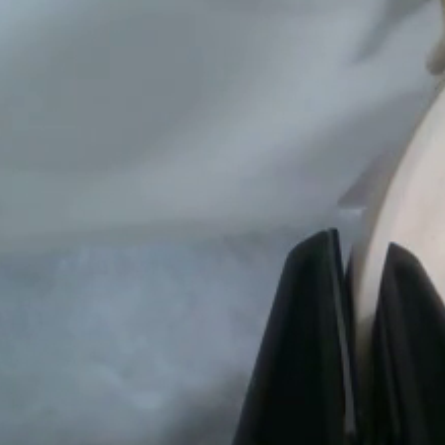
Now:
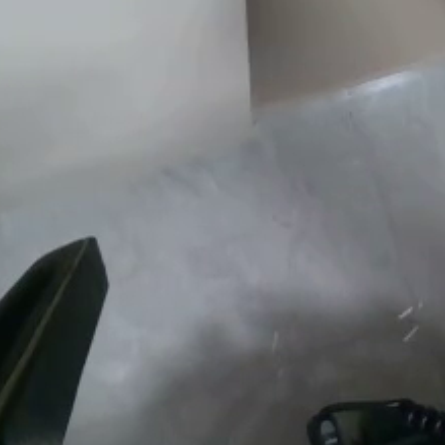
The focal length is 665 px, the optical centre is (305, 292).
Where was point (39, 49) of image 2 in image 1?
[249, 141]
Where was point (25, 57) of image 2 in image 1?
[235, 143]
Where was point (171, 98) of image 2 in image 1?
[287, 188]
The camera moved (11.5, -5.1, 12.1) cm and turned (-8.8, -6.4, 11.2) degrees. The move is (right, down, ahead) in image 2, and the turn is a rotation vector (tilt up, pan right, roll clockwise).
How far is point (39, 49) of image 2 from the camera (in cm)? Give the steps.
Match in image 1: (249, 141)
Lens distortion: small
With the camera's turn undone = (249, 141) rotated by (8.8, 6.4, -11.2) degrees = (283, 38)
Disparity in x = 283 - 39 = 244 px
Pixels from centre = 283 - 305 = -22 px
Depth = (focal length × move right - pixels from centre × move ahead) / disparity = (665 × 11.5 - (-22) × 12.1) / 244 = (7647.5 - (-266.2)) / 244 = 7913.7 / 244 = 32.4 cm
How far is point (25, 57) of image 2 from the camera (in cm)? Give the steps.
Match in image 1: (235, 143)
Lens distortion: small
With the camera's turn undone = (235, 143) rotated by (8.8, 6.4, -11.2) degrees = (269, 43)
Disparity in x = 269 - 25 = 244 px
Pixels from centre = 269 - 305 = -36 px
Depth = (focal length × move right - pixels from centre × move ahead) / disparity = (665 × 11.5 - (-36) × 12.1) / 244 = (7647.5 - (-435.6)) / 244 = 8083.1 / 244 = 33.1 cm
